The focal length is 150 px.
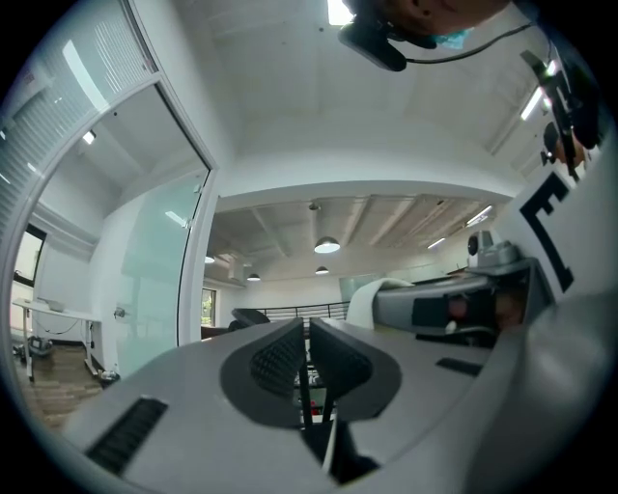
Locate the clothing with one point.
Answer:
(363, 306)

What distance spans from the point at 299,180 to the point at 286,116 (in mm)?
1460

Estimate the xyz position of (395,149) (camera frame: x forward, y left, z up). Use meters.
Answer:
(1.423, -1.048, 1.187)

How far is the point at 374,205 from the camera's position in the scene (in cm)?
409.5

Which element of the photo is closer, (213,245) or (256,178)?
(256,178)

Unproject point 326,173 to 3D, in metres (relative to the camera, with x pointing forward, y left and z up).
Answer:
(1.282, -0.167, 0.692)

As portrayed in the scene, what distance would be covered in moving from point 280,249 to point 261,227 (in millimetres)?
1569

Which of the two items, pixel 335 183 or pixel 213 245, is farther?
pixel 213 245

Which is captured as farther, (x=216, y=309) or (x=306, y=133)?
(x=216, y=309)

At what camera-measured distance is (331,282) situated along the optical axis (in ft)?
20.248

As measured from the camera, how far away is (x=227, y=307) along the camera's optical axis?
5470 millimetres

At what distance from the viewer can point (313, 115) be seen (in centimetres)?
170.6

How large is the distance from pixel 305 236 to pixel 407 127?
171.03 inches

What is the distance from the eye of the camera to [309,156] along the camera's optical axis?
55.24 inches

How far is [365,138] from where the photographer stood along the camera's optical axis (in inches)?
59.18

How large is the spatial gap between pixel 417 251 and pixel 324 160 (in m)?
7.225

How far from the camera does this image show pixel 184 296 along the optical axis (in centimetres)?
73.3

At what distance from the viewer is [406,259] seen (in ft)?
20.233
